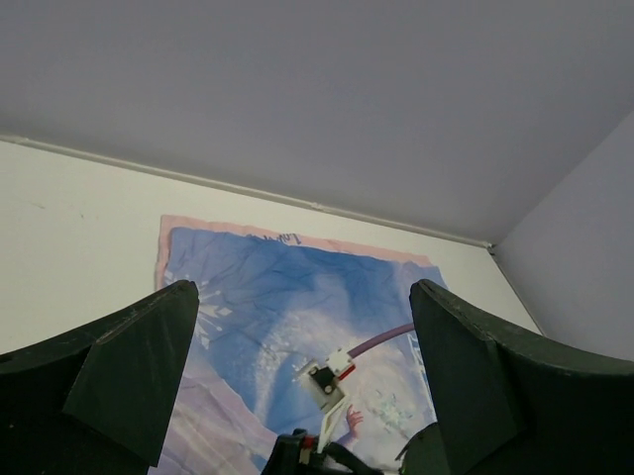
How far is pixel (x=595, y=98) from where the picture was taken (centimetres)? Answer: 77.7 cm
If you measured from the camera, would pixel (x=576, y=259) or pixel (x=172, y=426) be closer? Answer: Pixel (x=172, y=426)
Pixel (x=552, y=56) is how far from the camera (centimetres)? Answer: 69.6 cm
depth of pixel (x=206, y=229)
(in centimetres) Answer: 64.7 cm
So how far away from us is pixel (x=304, y=264) in this picture (centimetres)? Answer: 67.9 cm
How far does pixel (x=552, y=56) sit from pixel (x=555, y=63) (centimetres)? Answer: 1.8 cm
How far is pixel (x=555, y=63) from me, looking through this camera (centimetres)? Answer: 70.8 cm
